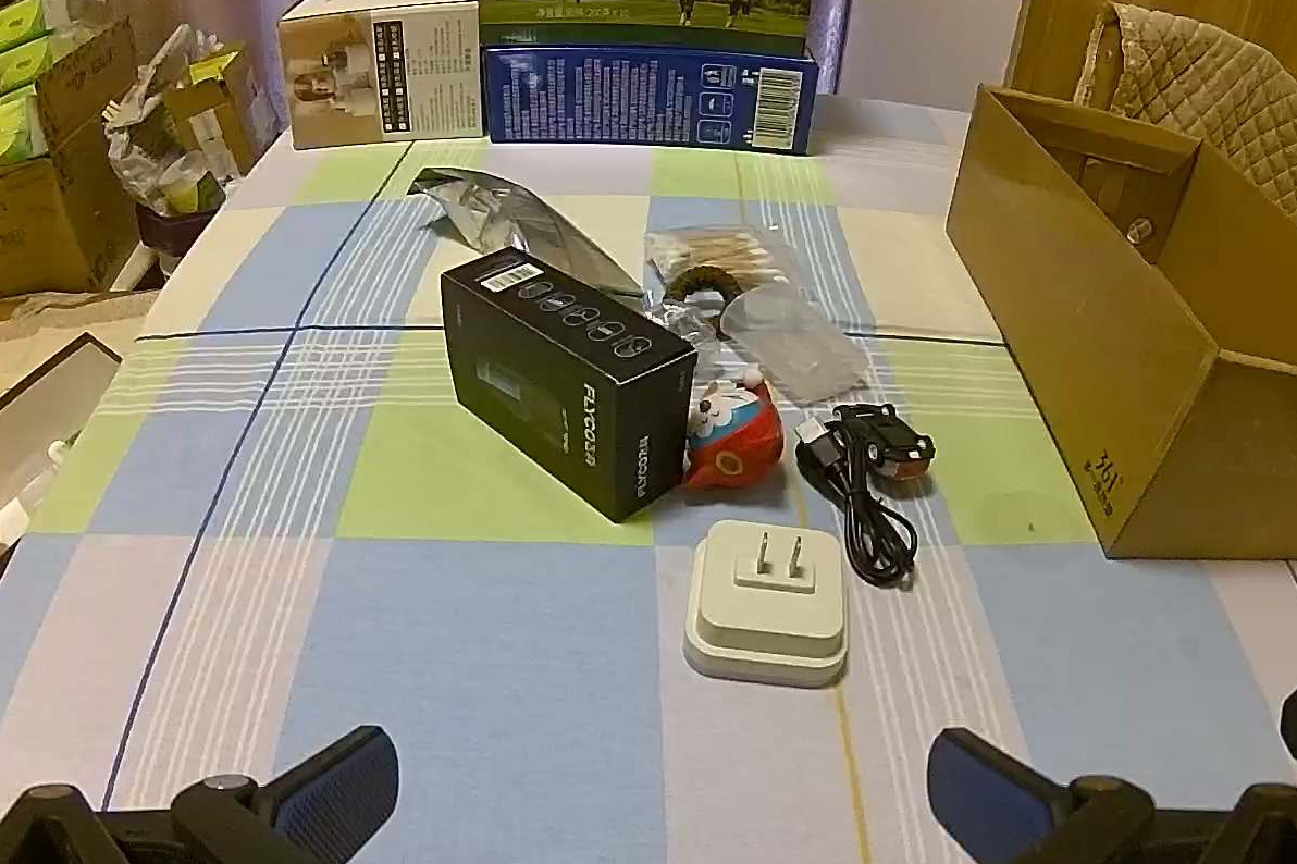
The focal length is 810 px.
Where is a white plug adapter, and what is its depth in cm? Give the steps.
Position in the image: (764, 605)
Edges: (689, 595), (847, 613)
Apparent span = √((847 − 689)² + (613 − 595)²) = 159 px
True span ≈ 6.2 cm
Depth = focal length × true span / apparent span = 810 × 6.2 / 159 = 31.6 cm
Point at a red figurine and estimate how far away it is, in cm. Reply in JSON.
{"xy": [737, 442], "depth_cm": 35.9}
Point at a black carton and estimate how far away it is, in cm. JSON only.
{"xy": [566, 393], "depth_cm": 34.2}
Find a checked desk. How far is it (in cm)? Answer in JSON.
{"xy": [490, 632], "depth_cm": 33.0}
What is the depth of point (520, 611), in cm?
33.8
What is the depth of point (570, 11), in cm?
55.6
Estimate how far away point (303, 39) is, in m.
0.546
